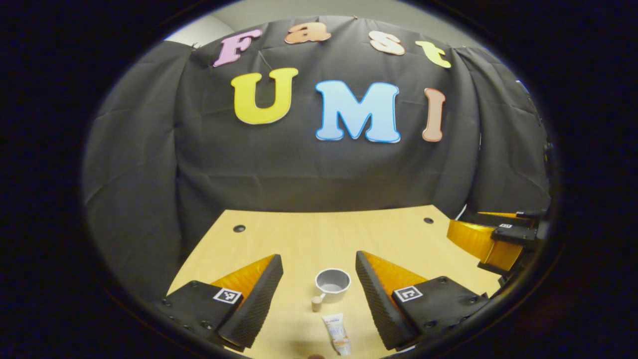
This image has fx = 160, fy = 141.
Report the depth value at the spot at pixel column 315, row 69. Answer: Somewhere near 22.4 inches.
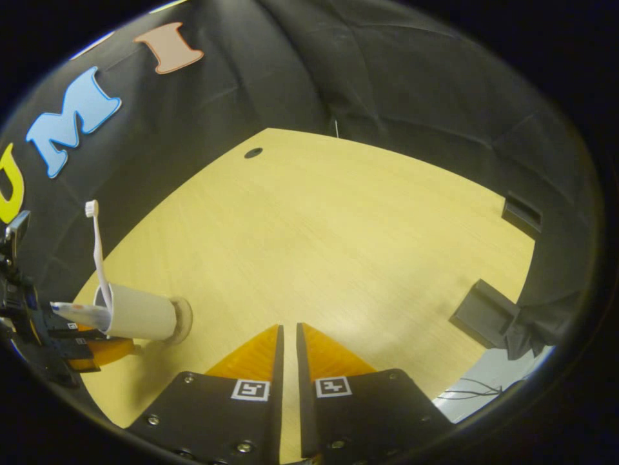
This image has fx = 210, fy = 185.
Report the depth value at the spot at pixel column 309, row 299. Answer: Somewhere near 8.3 inches.
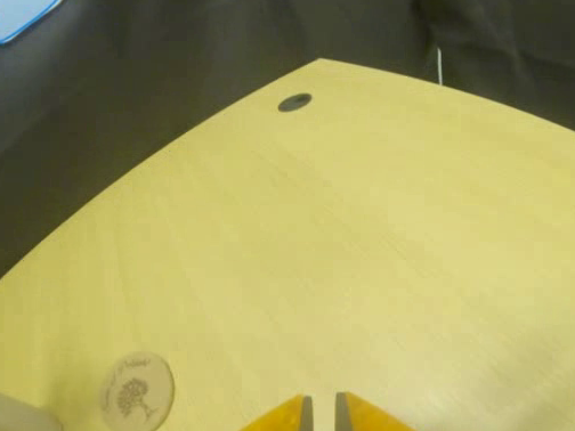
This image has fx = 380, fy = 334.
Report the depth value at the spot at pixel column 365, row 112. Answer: Somewhere near 18.0 inches.
